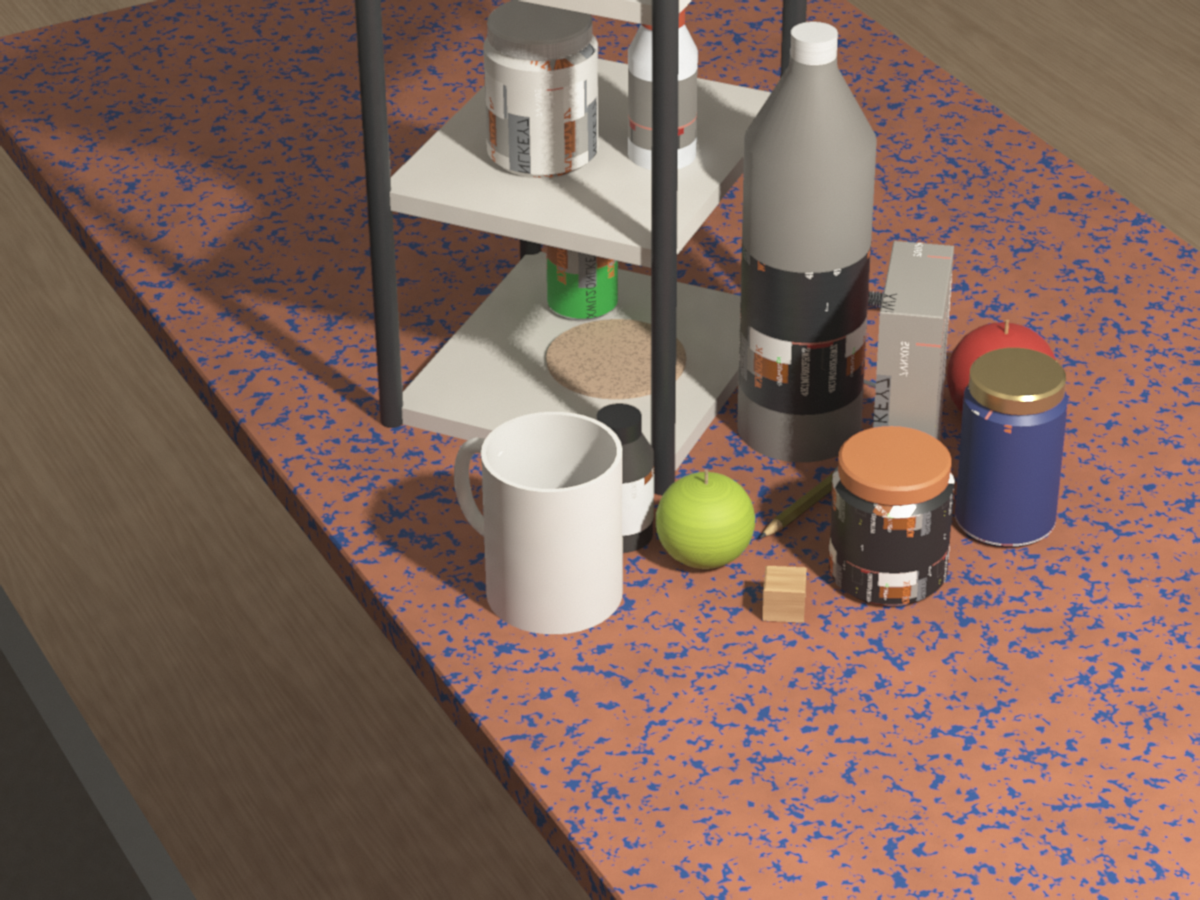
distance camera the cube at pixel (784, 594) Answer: ~1.87 meters.
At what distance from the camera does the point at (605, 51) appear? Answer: ~2.55 meters.
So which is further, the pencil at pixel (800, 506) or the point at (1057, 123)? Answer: The point at (1057, 123).
